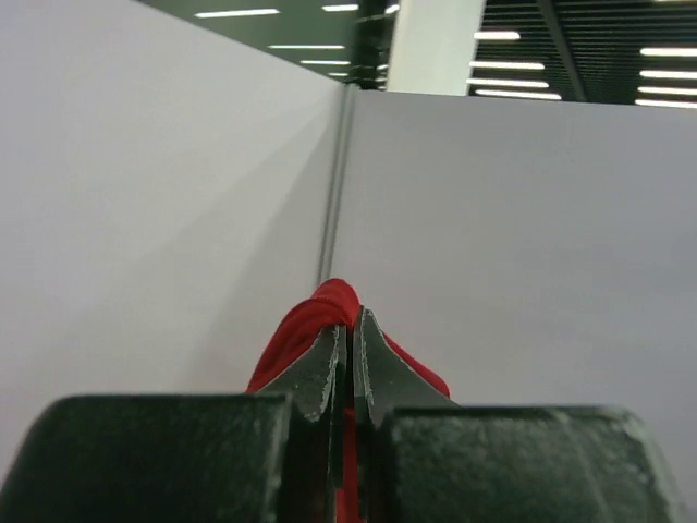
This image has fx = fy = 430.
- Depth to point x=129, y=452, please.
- Roughly 3.1 centimeters.
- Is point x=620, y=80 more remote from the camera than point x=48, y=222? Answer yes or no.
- yes
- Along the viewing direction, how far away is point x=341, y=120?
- It's 99.2 centimeters away.
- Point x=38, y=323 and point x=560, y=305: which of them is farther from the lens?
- Point x=560, y=305 is more distant.
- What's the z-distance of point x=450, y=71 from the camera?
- The depth is 154.4 centimeters.
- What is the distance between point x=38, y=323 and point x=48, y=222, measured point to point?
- Approximately 13.2 centimeters.
